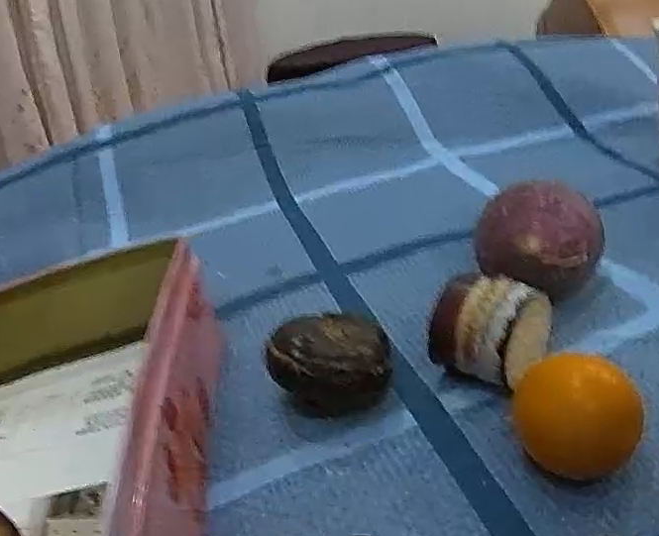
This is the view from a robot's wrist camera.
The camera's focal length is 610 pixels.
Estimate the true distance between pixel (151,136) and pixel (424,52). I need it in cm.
Around 21.0cm
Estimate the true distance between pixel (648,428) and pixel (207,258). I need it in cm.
Around 23.4cm
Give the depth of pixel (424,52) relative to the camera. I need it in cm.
Around 45.1cm
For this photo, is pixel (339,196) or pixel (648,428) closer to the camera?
Pixel (648,428)
